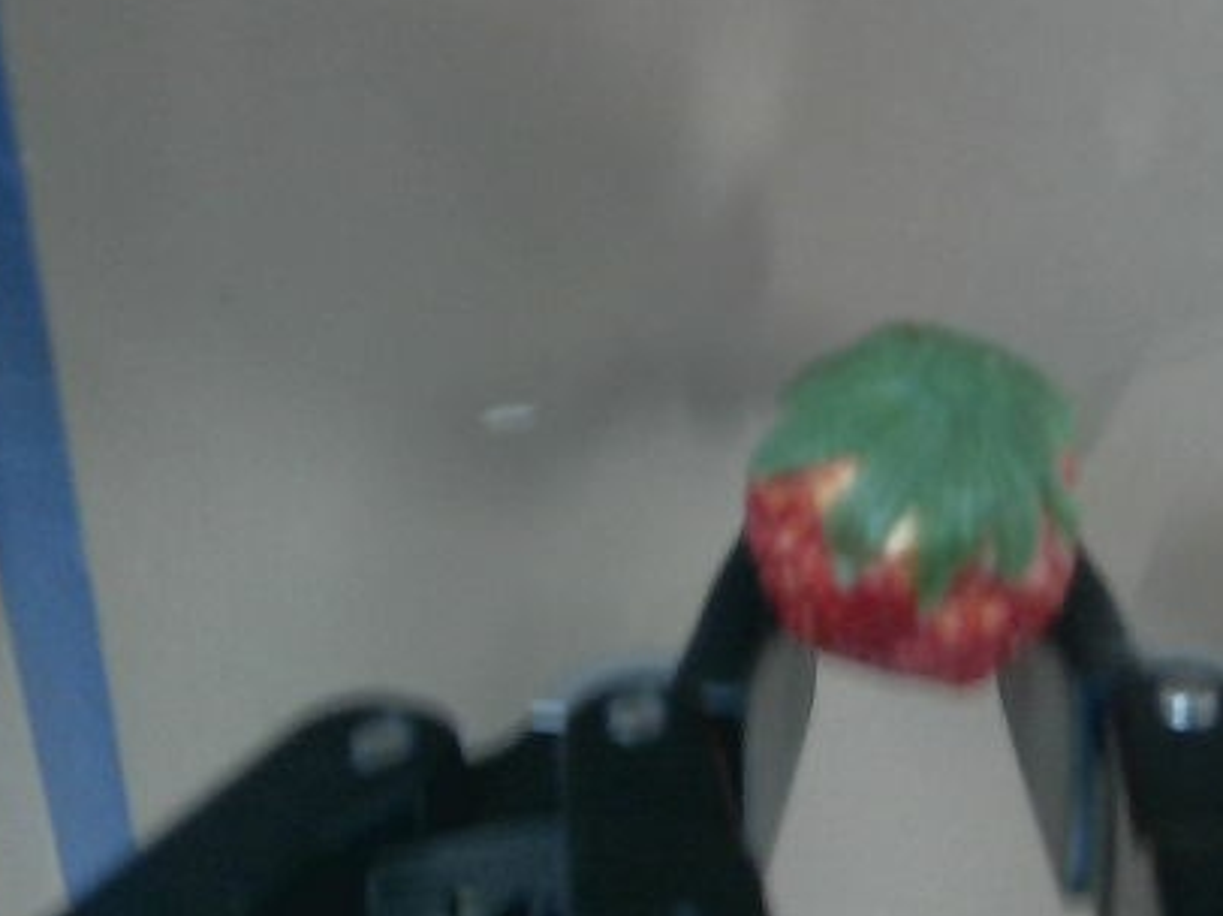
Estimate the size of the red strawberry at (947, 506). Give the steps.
Actual size ~ 3.1 cm
Endpoints: (754, 458), (1072, 538)
Apparent size = sqrt((1072 - 754)**2 + (538 - 458)**2) = 328 px
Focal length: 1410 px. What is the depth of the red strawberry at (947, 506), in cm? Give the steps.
Depth = focal length * actual size / apparent size = 1410 * 3.1 / 328 = 13.3 cm
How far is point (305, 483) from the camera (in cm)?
15.5
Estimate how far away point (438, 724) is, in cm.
10.4
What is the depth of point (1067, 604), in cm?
13.1
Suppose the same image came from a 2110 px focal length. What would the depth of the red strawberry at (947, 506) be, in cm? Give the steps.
Depth = focal length * actual size / apparent size = 2110 * 3.1 / 328 = 19.9 cm
